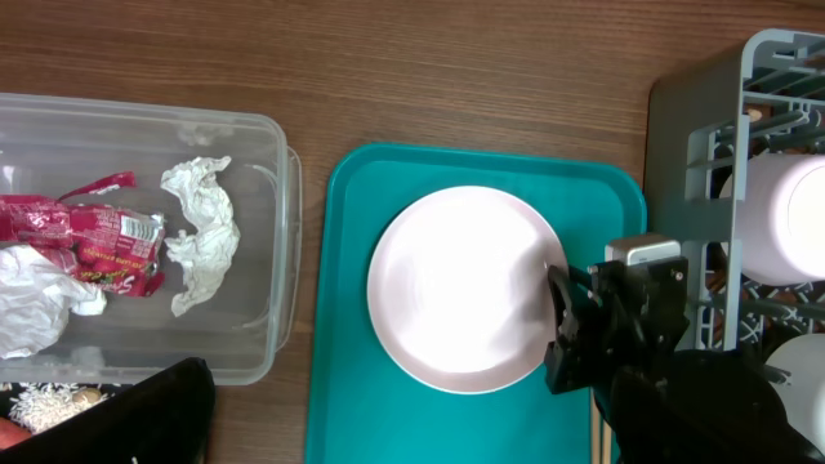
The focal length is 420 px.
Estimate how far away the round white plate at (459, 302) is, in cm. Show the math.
Actual span ~ 18.7 cm
Opposite edges: (446, 391), (482, 186)
Apparent span = sqrt((482 - 446)**2 + (391 - 186)**2) = 208 px
Depth = focal length * actual span / apparent span = 420 * 18.7 / 208 = 37.8 cm
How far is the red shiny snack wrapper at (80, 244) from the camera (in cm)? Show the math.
Actual span ~ 6.1 cm
Opposite edges: (74, 278), (87, 206)
Apparent span = sqrt((87 - 74)**2 + (278 - 206)**2) = 73 px
Depth = focal length * actual span / apparent span = 420 * 6.1 / 73 = 35.1 cm
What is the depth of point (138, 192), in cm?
36.5
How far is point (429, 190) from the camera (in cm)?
39.8
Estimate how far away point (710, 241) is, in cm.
33.5
